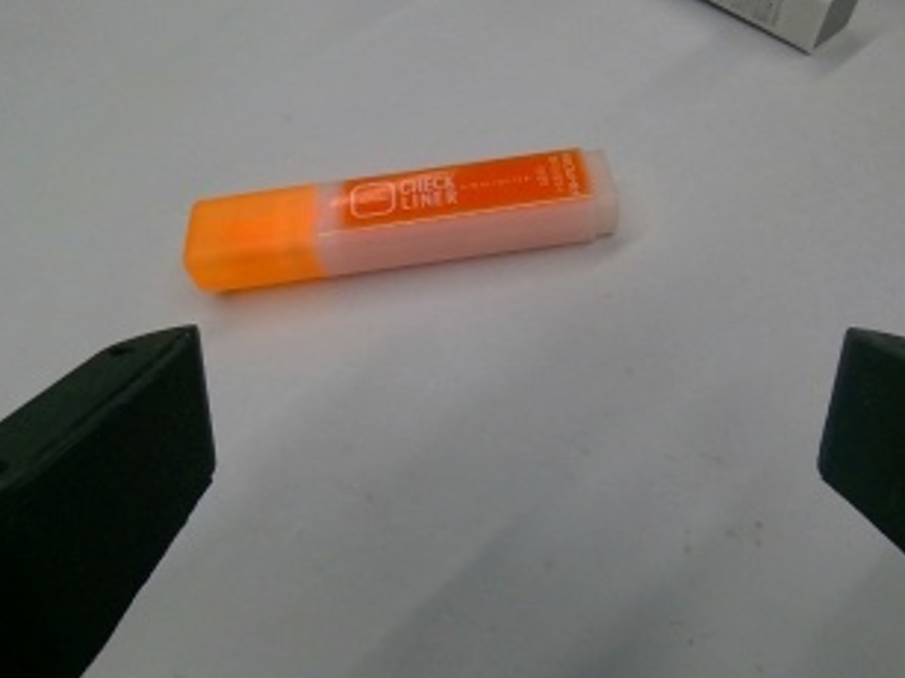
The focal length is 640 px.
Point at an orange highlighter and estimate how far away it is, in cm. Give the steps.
Position in the image: (328, 231)
Edge pixels: (188, 249), (614, 189)
Span in pixels = sqrt((614 - 188)**2 + (249 - 189)**2) = 430 px
True span ~ 11.5 cm
Depth = focal length * true span / span in pixels = 640 * 11.5 / 430 = 17.1 cm
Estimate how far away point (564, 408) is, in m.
0.15
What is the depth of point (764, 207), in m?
0.18
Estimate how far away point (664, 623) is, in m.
0.13
